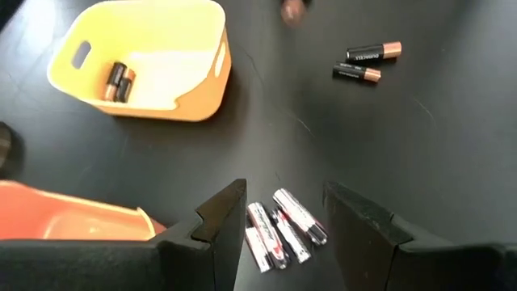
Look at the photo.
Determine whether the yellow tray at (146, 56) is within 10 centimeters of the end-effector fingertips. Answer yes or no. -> No.
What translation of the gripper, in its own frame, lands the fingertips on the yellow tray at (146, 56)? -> 14.8 centimeters to the left, 5.2 centimeters up, 23.2 centimeters forward.
